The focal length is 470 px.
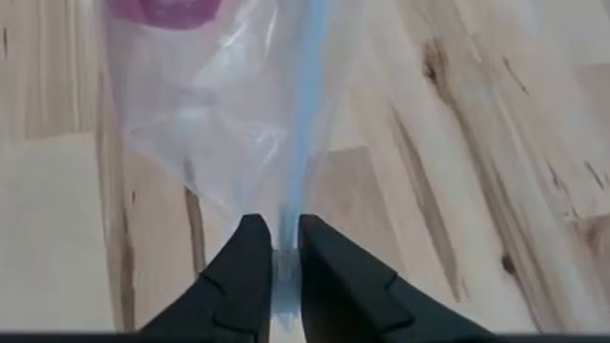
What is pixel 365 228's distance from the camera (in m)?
0.23

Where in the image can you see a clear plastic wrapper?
[258, 91]

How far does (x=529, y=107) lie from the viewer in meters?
0.27

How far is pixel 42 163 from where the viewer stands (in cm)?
20.4

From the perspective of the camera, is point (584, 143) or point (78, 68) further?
point (584, 143)

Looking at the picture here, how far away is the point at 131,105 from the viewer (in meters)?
0.22

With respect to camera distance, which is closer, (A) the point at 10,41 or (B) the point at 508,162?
(A) the point at 10,41

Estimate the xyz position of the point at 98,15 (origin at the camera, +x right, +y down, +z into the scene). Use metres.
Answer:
(-0.109, -0.083, 0.235)

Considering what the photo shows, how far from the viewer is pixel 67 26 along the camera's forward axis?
22.9cm

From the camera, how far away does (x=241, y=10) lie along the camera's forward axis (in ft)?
0.83

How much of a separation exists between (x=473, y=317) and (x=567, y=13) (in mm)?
197

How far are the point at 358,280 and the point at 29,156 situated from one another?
18.9 cm

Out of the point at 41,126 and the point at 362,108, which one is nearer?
the point at 41,126

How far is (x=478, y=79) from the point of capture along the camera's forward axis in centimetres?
27.3

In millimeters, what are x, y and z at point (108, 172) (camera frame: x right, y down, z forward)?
(-91, 0, 210)

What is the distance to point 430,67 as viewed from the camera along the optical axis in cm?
26.9

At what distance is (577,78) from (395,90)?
0.362ft

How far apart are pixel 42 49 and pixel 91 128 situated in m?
0.05
